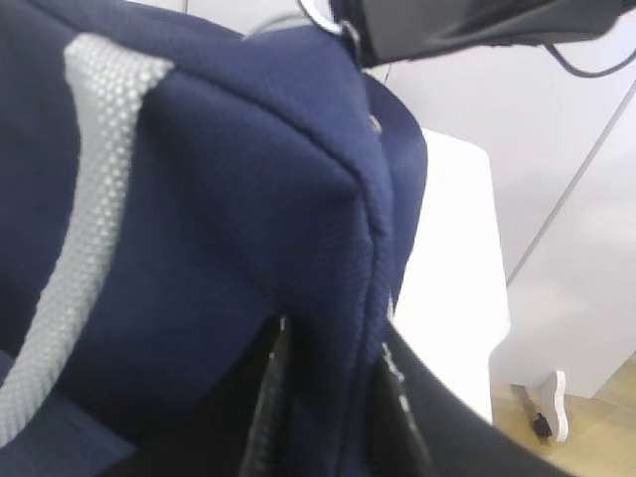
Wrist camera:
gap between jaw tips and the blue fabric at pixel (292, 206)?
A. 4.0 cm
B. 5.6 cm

A

